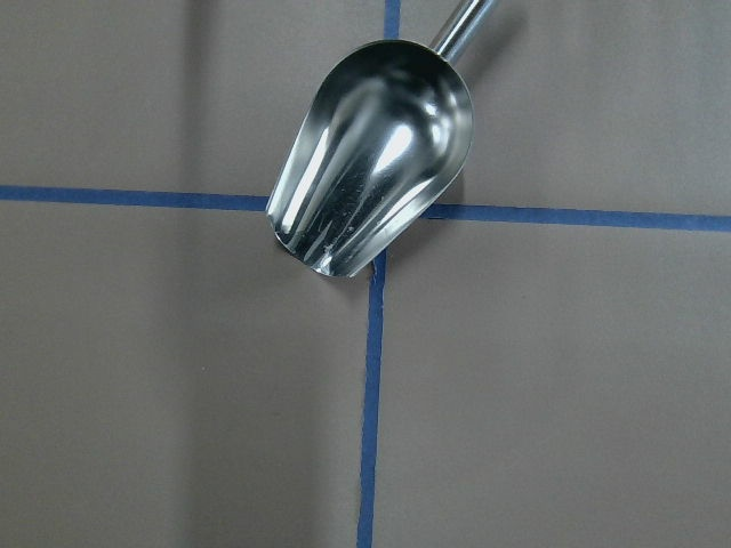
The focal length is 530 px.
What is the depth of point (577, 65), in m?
0.35
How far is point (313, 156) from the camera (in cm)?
33.7
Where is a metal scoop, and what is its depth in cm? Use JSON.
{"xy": [377, 160], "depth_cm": 33.1}
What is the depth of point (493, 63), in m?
0.35
